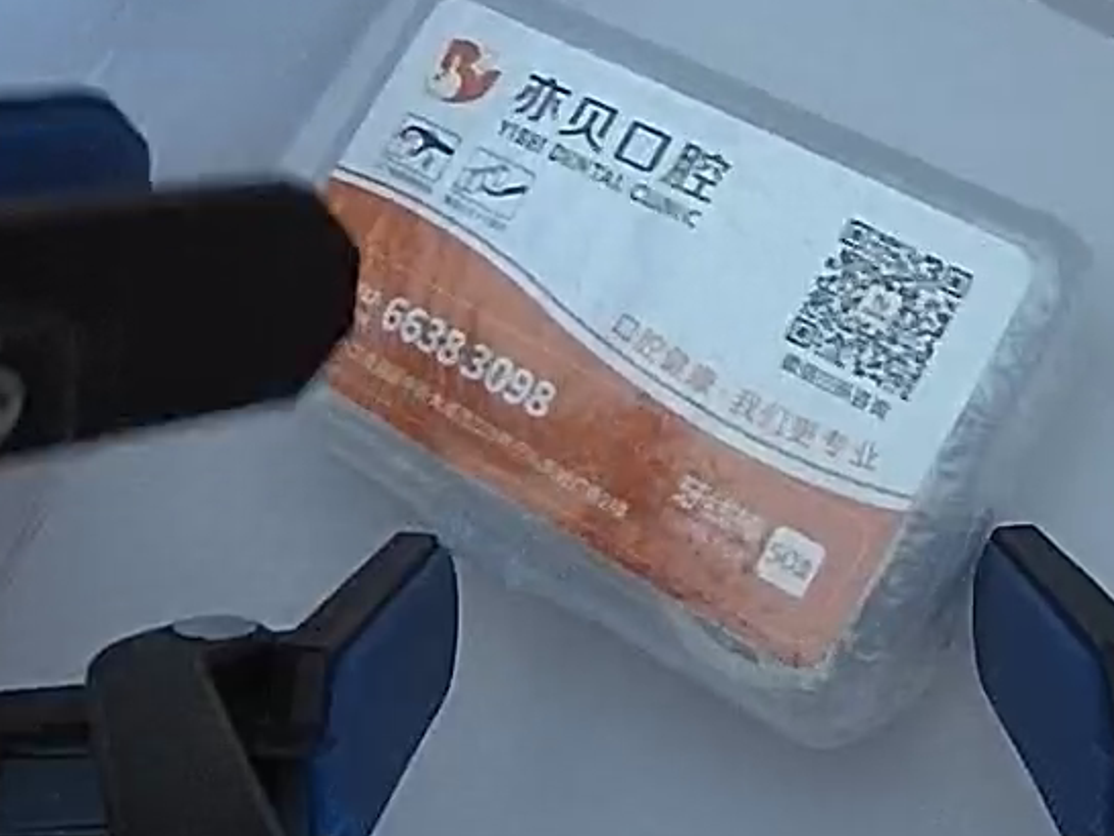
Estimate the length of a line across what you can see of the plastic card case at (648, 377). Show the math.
Real size ≈ 5.8 cm
Edges: (550, 600), (763, 117)
Size in pixels = √((763 - 550)² + (600 - 117)²) = 528 px
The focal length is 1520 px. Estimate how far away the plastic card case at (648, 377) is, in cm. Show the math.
Distance = focal length · real size / size in pixels = 1520 · 5.8 / 528 = 16.7 cm
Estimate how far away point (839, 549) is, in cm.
14.7
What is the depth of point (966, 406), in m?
0.149
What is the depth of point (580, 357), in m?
0.160
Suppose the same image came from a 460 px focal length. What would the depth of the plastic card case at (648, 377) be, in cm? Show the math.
Distance = focal length · real size / size in pixels = 460 · 5.8 / 528 = 5.1 cm
